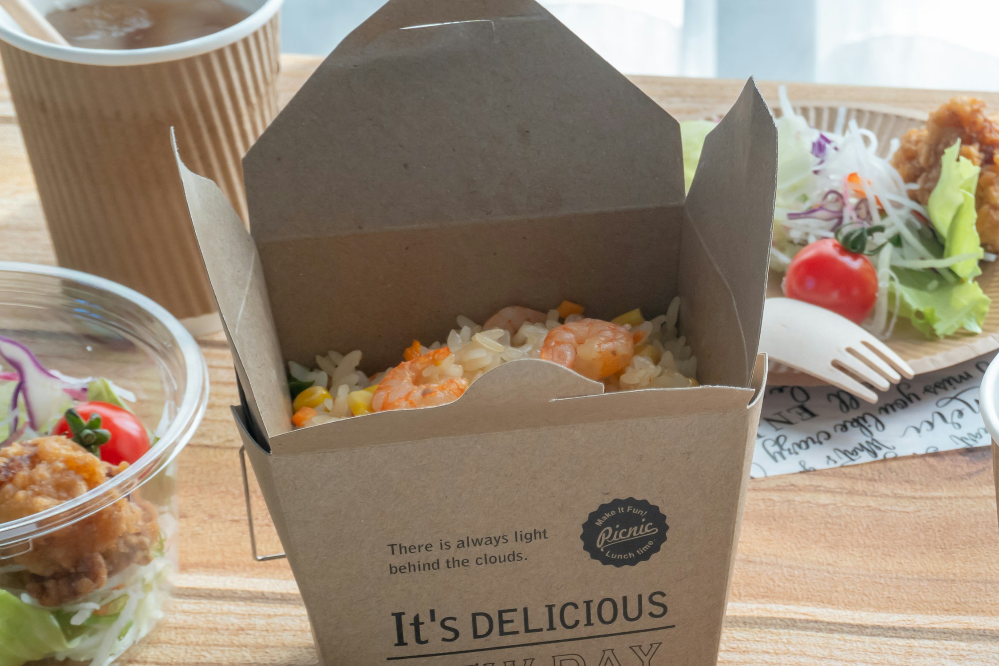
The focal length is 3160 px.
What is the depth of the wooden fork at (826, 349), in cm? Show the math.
Edges: (764, 309), (913, 375)
Physical size ~ 4.8 cm
Apparent size = sqrt((913 - 764)**2 + (375 - 309)**2) = 163 px
Depth = focal length * physical size / apparent size = 3160 * 4.8 / 163 = 93.1 cm
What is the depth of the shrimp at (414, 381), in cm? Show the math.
Edges: (373, 392), (469, 384)
Physical size ~ 2.4 cm
Apparent size = sqrt((469 - 373)**2 + (392 - 384)**2) = 96 px
Depth = focal length * physical size / apparent size = 3160 * 2.4 / 96 = 79.0 cm
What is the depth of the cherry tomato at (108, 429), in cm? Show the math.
Edges: (68, 410), (146, 452)
Physical size ~ 2.3 cm
Apparent size = sqrt((146 - 68)**2 + (452 - 410)**2) = 89 px
Depth = focal length * physical size / apparent size = 3160 * 2.3 / 89 = 81.7 cm
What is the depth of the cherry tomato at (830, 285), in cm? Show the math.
Edges: (788, 265), (876, 298)
Physical size ~ 2.9 cm
Apparent size = sqrt((876 - 788)**2 + (298 - 265)**2) = 94 px
Depth = focal length * physical size / apparent size = 3160 * 2.9 / 94 = 97.5 cm
